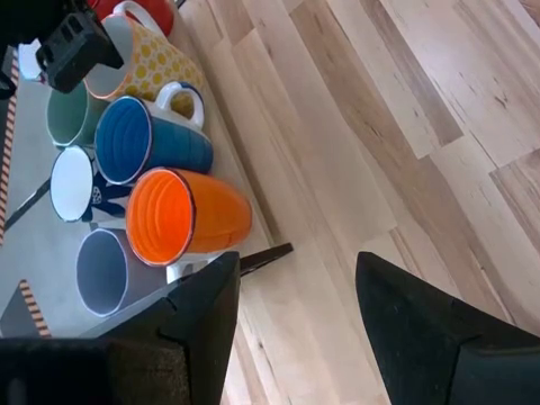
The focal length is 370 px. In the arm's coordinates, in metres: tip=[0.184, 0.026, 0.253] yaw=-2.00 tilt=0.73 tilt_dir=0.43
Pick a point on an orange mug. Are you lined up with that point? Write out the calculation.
Orange mug: pixel (189, 217)
Spot straight below the gripper: (447, 251)
Offset right in the picture ≈ -0.168 m
Offset up in the picture ≈ 0.029 m
Picture right, in the arm's axes = (cos(yaw), sin(yaw)) = (cos(-2.00), sin(-2.00)) = (-0.416, -0.909)
Picture up, in the arm's axes = (-sin(yaw), cos(yaw)) = (0.909, -0.416)
Move = offset right * picture right + offset up * picture up = -0.168 * (-0.416, -0.909) + 0.029 * (0.909, -0.416) = (0.096, 0.141) m
New position = tip + move = (0.184, 0.026) + (0.096, 0.141) = (0.280, 0.167) m
Distance to move = sqrt(0.096^2 + 0.141^2) = 0.171 m
Lined up (within 0.02 m)? 0.171 >= 0.02, so no
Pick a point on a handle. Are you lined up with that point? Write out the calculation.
Handle: pixel (176, 88)
Spot straight below the gripper: (447, 251)
Offset right in the picture ≈ -0.211 m
Offset up in the picture ≈ 0.155 m
Picture right, in the arm's axes = (cos(yaw), sin(yaw)) = (cos(-2.00), sin(-2.00)) = (-0.416, -0.909)
Picture up, in the arm's axes = (-sin(yaw), cos(yaw)) = (0.909, -0.416)
Move = offset right * picture right + offset up * picture up = -0.211 * (-0.416, -0.909) + 0.155 * (0.909, -0.416) = (0.229, 0.127) m
New position = tip + move = (0.184, 0.026) + (0.229, 0.127) = (0.413, 0.153) m
Distance to move = sqrt(0.229^2 + 0.127^2) = 0.262 m
Lined up (within 0.02 m)? 0.262 >= 0.02, so no
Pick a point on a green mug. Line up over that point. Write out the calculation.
Green mug: pixel (73, 111)
Spot straight below the gripper: (447, 251)
Offset right in the picture ≈ -0.373 m
Offset up in the picture ≈ 0.163 m
Picture right, in the arm's axes = (cos(yaw), sin(yaw)) = (cos(-2.00), sin(-2.00)) = (-0.416, -0.909)
Picture up, in the arm's axes = (-sin(yaw), cos(yaw)) = (0.909, -0.416)
Move = offset right * picture right + offset up * picture up = -0.373 * (-0.416, -0.909) + 0.163 * (0.909, -0.416) = (0.303, 0.271) m
New position = tip + move = (0.184, 0.026) + (0.303, 0.271) = (0.487, 0.297) m
Distance to move = sqrt(0.303^2 + 0.271^2) = 0.407 m
Already lined up (within 0.02 m)? 0.407 >= 0.02, so no
